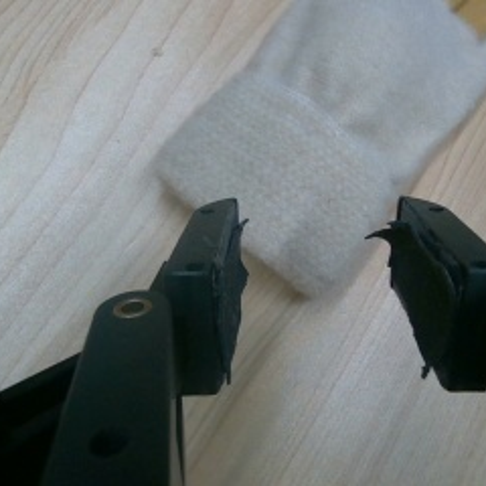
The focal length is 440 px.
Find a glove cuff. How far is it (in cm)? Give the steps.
Pixel: (286, 193)
Edge pixels: (197, 112), (362, 240)
Apparent size = sqrt((362 - 197)^2 + (240 - 112)^2) = 209 px
Actual size: about 7.2 cm
Depth = focal length * actual size / apparent size = 440 * 7.2 / 209 = 15.2 cm
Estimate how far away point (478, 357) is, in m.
0.081
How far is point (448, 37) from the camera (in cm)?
18.0
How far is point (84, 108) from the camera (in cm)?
15.9
